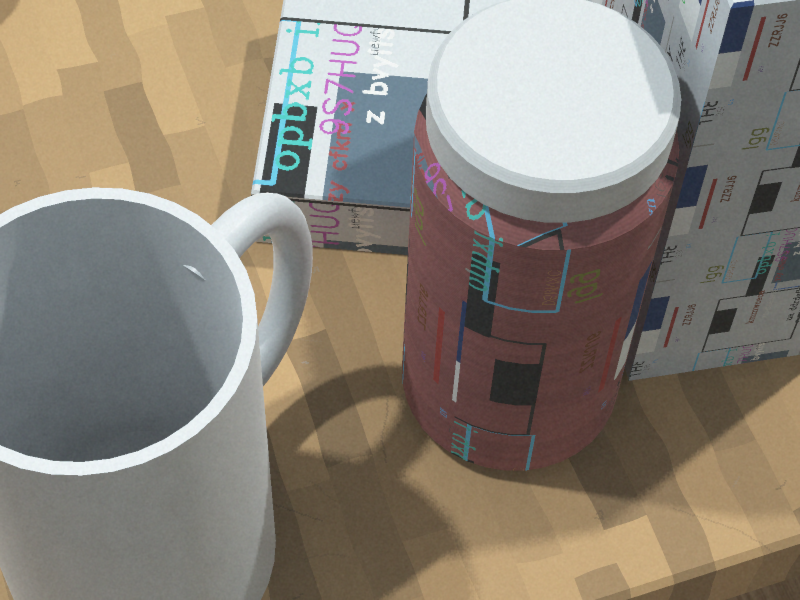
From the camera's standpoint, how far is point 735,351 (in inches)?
19.45

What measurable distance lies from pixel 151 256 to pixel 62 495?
6.9 centimetres

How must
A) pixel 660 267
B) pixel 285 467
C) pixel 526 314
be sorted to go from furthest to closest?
pixel 285 467
pixel 660 267
pixel 526 314

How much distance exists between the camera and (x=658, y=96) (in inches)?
15.07

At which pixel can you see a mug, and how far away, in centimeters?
(131, 374), 45.5 centimeters

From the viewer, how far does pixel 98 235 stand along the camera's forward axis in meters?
0.401

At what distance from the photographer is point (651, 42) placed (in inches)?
15.39

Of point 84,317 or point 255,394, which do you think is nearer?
point 255,394

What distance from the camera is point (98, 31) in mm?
563

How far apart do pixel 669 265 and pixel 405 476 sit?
0.310ft

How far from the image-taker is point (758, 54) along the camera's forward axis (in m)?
0.380

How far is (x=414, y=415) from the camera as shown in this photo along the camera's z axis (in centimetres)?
48.3

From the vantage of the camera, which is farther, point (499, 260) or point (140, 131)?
point (140, 131)

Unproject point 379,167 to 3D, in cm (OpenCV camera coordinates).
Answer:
(-0.6, -3.8, 50.4)

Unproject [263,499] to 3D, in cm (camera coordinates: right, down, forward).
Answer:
(-3.3, 4.9, 42.4)

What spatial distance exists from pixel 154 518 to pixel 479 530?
12.3 cm

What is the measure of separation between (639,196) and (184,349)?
12.4 cm

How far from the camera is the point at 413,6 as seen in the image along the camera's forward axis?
537mm
